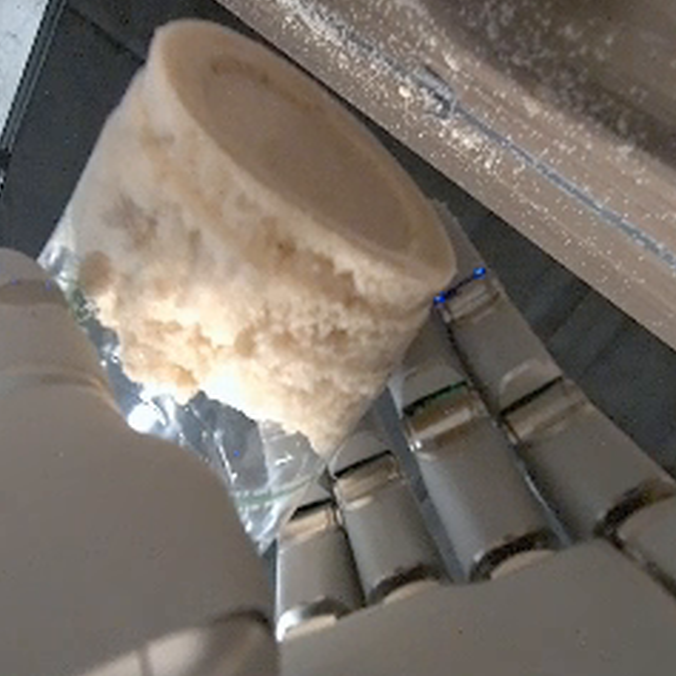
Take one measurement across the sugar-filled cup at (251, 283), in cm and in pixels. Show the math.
True size: about 5.9 cm
Edge pixels: (92, 158), (383, 388)
Size in the image = sqrt((383 - 92)^2 + (388 - 158)^2) = 371 px
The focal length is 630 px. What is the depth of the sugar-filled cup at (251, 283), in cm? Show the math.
Depth = focal length * true size / size in the image = 630 * 5.9 / 371 = 10.0 cm
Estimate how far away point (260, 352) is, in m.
0.102
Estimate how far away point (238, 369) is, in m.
0.103
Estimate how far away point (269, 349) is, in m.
0.102
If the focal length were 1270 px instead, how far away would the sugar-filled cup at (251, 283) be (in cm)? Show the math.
Depth = focal length * true size / size in the image = 1270 * 5.9 / 371 = 20.2 cm
